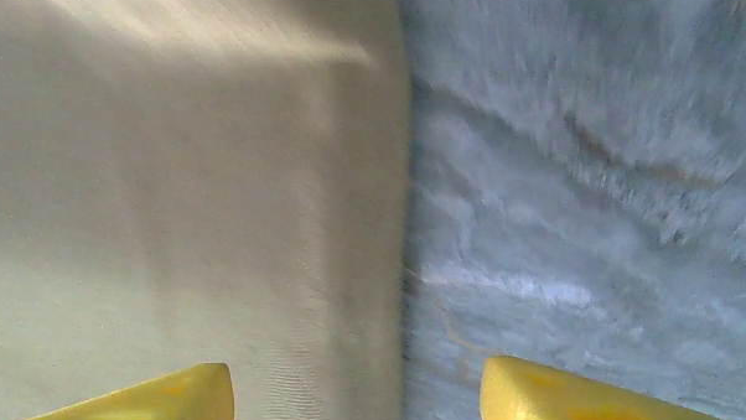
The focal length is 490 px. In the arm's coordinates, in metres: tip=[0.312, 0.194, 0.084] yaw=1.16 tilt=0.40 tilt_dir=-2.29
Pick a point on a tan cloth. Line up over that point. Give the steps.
Tan cloth: at (180, 81)
Spot straight below the gripper: (431, 252)
Gap right in the image ~ -0.085 m
Gap up in the image ~ 0.051 m
Image right, in the arm's axes = (cos(yaw), sin(yaw)) = (cos(1.16), sin(1.16)) = (0.399, 0.917)
Image up, in the arm's axes = (-sin(yaw), cos(yaw)) = (-0.917, 0.399)
Move = gap right * image right + gap up * image up = -0.085 * (0.399, 0.917) + 0.051 * (-0.917, 0.399) = (-0.081, -0.058) m
New position = tip + move = (0.312, 0.194) + (-0.081, -0.058) = (0.231, 0.136) m
Distance to move = sqrt((-0.081)**2 + (-0.058)**2) = 0.100 m
Lined up before moving (within 0.02 m)? 0.100 >= 0.02, so no
